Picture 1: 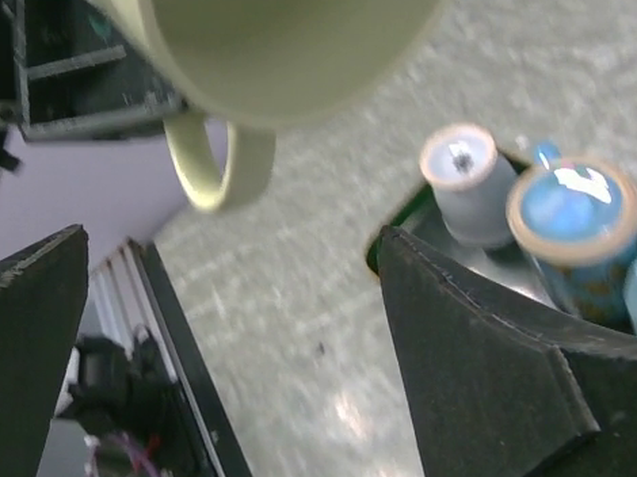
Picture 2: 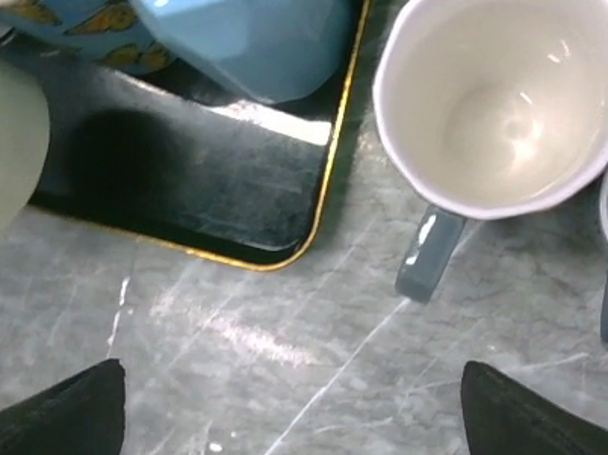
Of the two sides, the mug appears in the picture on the right.
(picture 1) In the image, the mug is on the right.
